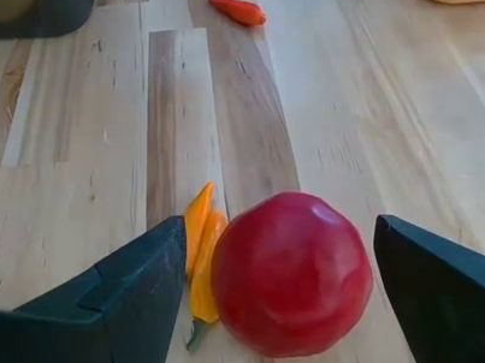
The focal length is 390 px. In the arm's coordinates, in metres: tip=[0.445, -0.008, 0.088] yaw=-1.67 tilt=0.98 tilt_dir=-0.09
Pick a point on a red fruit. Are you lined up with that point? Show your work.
Red fruit: at (289, 273)
Where the gripper would land if lowered vertically: (282, 278)
Error right in the picture ≈ 0.003 m
Error up in the picture ≈ 0.001 m
Picture right, in the arm's axes = (cos(yaw), sin(yaw)) = (cos(-1.67), sin(-1.67)) = (-0.099, -0.995)
Picture up, in the arm's axes = (-sin(yaw), cos(yaw)) = (0.995, -0.099)
Move = error right · picture right + error up · picture up = 0.003 · (-0.099, -0.995) + 0.001 · (0.995, -0.099) = (0.001, -0.003) m
Goal = tip + move = (0.445, -0.008) + (0.001, -0.003) = (0.446, -0.011) m
Distance to move = √(0.001² + (-0.003)²) = 0.003 m
Lined up (within 0.02 m)? 0.003 < 0.02, so yes
